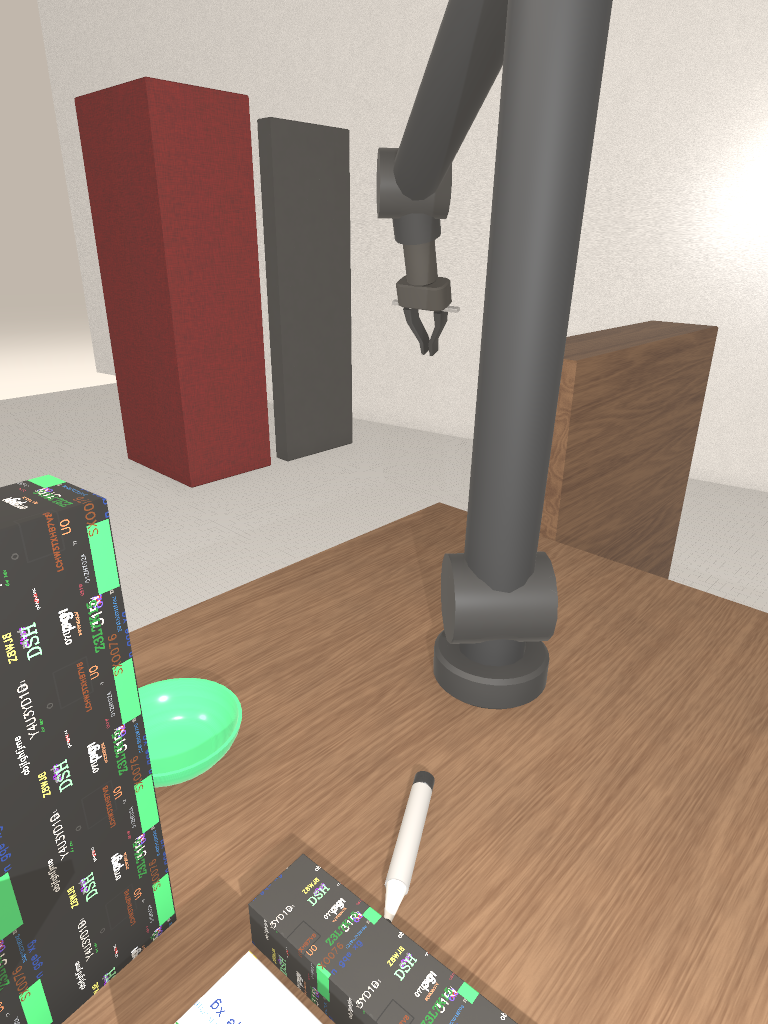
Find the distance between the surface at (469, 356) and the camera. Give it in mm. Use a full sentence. The camera's distance to the surface at (469, 356) comes out to 3523 millimetres.
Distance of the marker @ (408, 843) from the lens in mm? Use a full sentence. From where the picture was taken, the marker @ (408, 843) is about 468 millimetres away.
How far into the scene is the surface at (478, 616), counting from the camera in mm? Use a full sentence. From the look of it, the surface at (478, 616) is 598 millimetres from the camera.
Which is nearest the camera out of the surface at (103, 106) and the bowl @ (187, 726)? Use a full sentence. In the depth comparison of the surface at (103, 106) and the bowl @ (187, 726), the closer one is the bowl @ (187, 726).
